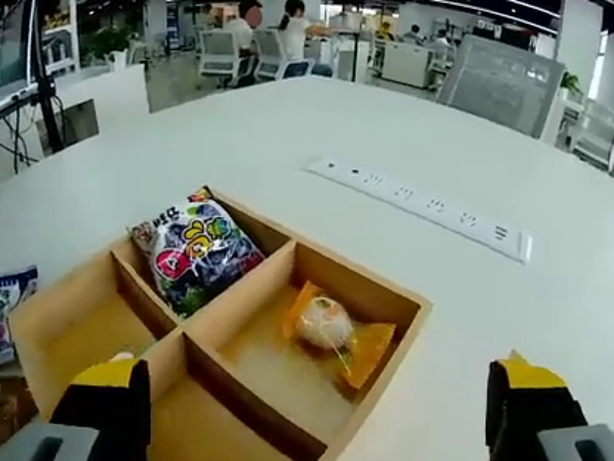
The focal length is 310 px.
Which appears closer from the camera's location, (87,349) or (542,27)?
(87,349)

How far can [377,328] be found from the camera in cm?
18.7

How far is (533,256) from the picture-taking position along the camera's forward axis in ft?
0.892

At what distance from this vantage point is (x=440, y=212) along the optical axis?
33.0 centimetres

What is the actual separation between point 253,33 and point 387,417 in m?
3.381

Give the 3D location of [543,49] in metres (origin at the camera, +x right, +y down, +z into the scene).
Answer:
(4.025, -3.083, 3.457)

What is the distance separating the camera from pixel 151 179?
0.368 meters

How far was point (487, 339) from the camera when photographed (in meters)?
0.197

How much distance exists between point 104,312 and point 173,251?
0.263ft

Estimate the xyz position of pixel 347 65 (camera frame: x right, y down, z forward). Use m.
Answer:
(0.463, -1.927, 3.255)

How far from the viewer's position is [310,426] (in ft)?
0.377

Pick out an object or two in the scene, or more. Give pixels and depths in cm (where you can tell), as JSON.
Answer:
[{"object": "tray", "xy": [340, 432]}, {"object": "QQ candy packet", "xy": [195, 250], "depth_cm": 20.7}, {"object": "orange-wrapped marshmallow packet", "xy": [337, 328], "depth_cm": 17.9}]

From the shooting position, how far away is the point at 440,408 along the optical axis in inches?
6.22

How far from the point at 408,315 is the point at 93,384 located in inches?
6.57

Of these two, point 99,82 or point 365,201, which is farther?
point 99,82

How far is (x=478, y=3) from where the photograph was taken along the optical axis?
13.168 ft

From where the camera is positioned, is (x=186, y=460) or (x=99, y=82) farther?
(x=99, y=82)

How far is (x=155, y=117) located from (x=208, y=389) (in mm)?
608
